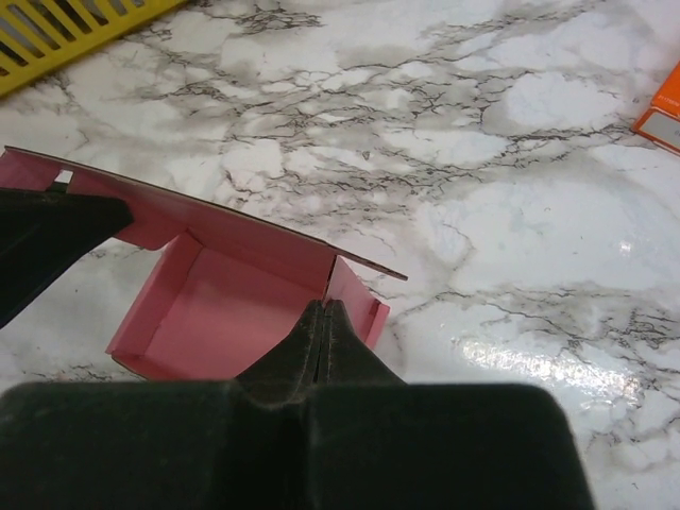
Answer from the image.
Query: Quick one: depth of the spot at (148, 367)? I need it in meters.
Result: The spot at (148, 367) has a depth from the camera of 0.229 meters.
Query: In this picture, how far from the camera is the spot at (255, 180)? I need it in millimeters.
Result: The z-distance from the camera to the spot at (255, 180) is 271 millimeters.
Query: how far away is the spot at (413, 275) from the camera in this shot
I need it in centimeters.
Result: The spot at (413, 275) is at a depth of 23.5 centimeters.
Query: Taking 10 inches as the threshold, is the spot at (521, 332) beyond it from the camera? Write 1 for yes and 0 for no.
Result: 0
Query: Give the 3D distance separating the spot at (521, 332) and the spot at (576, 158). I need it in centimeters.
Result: Going straight from the spot at (521, 332) to the spot at (576, 158) covers 10.9 centimeters.
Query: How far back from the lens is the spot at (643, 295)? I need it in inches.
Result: The spot at (643, 295) has a depth from the camera of 8.4 inches.
